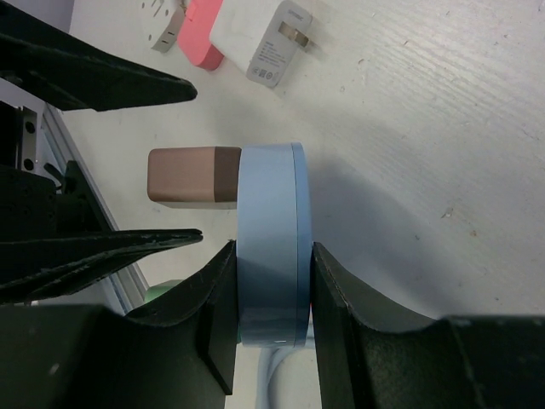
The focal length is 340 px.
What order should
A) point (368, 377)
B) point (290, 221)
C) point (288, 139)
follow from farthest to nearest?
1. point (288, 139)
2. point (290, 221)
3. point (368, 377)

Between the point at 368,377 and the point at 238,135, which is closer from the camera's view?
the point at 368,377

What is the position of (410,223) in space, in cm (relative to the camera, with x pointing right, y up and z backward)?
(7.1, -0.7, -18.0)

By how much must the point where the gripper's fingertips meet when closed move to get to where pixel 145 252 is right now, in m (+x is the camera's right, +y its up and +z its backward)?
(-0.062, -0.002, -0.007)

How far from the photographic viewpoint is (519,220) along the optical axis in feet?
0.484

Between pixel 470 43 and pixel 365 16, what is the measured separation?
0.209ft

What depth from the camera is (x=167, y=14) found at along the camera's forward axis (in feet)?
1.022

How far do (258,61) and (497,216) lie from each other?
16.6cm

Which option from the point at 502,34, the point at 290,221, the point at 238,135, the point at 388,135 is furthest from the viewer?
the point at 238,135

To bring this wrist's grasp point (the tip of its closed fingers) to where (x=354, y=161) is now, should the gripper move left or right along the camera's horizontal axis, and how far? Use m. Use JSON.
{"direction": "right", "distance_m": 0.047}

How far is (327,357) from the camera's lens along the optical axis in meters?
0.098

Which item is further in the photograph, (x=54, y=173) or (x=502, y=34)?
(x=54, y=173)

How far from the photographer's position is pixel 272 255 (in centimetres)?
12.2

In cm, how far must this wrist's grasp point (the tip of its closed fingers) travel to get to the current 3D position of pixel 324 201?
7.8

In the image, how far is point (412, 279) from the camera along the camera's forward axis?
0.591 ft

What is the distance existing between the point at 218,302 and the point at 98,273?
3.99 inches

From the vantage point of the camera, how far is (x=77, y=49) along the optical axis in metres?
0.136

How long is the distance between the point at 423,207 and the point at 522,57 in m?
0.079

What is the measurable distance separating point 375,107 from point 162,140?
0.797 feet

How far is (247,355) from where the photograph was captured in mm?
272

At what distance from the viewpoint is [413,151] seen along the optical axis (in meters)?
0.178

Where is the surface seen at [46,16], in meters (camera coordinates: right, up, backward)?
(-0.381, 0.316, -0.541)

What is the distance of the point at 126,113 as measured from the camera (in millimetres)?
411

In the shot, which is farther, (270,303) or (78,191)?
(78,191)

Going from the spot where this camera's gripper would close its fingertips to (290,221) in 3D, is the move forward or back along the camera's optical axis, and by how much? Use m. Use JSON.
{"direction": "back", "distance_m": 0.026}

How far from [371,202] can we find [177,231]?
0.110m

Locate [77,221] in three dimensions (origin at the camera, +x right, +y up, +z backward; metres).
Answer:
(-0.280, -0.016, -0.461)
